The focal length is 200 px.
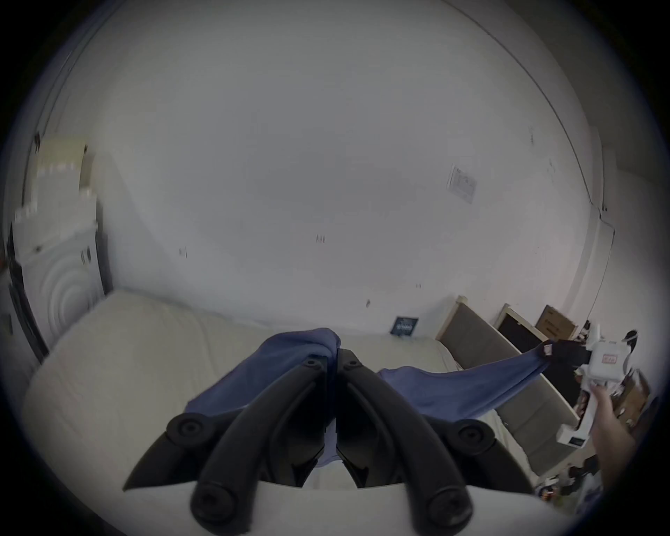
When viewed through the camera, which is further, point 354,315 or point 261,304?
point 354,315

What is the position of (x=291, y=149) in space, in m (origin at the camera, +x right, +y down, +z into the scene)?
(-0.180, -0.485, 0.697)

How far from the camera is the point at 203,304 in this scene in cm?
85.5

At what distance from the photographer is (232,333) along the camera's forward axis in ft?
2.465

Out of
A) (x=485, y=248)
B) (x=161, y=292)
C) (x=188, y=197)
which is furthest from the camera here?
(x=485, y=248)

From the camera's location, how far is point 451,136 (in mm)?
767

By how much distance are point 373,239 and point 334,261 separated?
0.686 feet

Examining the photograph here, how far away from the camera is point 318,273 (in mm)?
916

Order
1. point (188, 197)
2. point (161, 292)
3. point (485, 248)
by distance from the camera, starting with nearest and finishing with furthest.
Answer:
point (188, 197) < point (161, 292) < point (485, 248)

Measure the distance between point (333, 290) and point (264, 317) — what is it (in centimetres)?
37.8

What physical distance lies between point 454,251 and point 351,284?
0.640 m

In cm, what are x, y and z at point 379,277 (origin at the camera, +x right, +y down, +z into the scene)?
(22.5, 4.2, 98.7)

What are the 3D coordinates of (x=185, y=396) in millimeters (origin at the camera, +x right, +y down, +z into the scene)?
(-460, 392, 402)

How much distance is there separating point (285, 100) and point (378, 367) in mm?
1237

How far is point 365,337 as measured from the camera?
1038 mm

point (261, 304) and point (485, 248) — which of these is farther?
point (485, 248)

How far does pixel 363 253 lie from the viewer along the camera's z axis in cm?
92.2

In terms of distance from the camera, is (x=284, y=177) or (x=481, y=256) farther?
(x=481, y=256)

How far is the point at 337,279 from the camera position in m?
0.946

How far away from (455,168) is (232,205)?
1107 millimetres

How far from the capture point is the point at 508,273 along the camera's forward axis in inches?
48.41

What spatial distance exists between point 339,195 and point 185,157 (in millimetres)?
719

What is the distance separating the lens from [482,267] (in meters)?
1.125
